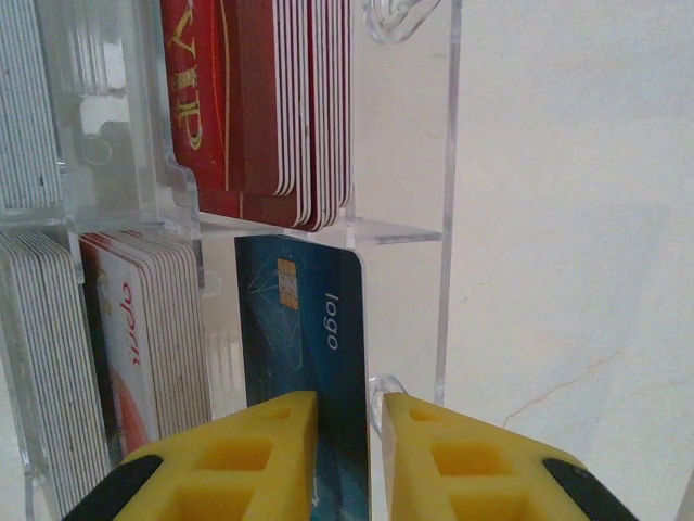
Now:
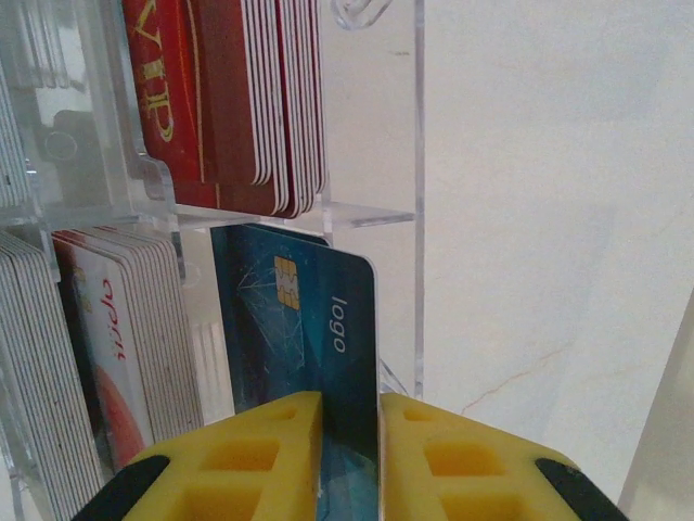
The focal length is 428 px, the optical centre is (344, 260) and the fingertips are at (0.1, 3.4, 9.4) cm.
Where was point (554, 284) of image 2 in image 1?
[602, 290]
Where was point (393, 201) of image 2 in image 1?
[420, 218]
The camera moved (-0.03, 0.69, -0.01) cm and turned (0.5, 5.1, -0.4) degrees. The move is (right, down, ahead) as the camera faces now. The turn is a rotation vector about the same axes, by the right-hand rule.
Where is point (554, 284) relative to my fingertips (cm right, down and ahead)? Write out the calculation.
Match in image 1: (602, 290)
Lens distortion: small
With the camera's turn undone = (602, 290) rotated by (-0.5, -5.1, 0.4) degrees = (553, 294)
Disparity in y = 294 - 284 = 10 px
Pixels from centre = 294 - 260 = 34 px
Depth = (focal length × move down - pixels from centre × move ahead) / disparity = (428 × 0.69 - 34 × (-0.01)) / 10 = (295.32 - (-0.34)) / 10 = 295.66 / 10 = 29.6 cm
Right of the camera = (x - centre x) × depth / focal length = (554 - 344) × 29.6 / 428 = 14.5 cm
Down from the camera = (y - centre y) × depth / focal length = (284 - 260) × 29.6 / 428 = 1.7 cm
Offset = (right, down, depth) - fingertips = (14.5, 1.7, 29.6) - (0.1, 3.4, 9.4) = (14.4, -1.7, 20.2) cm
Between the fingers? no
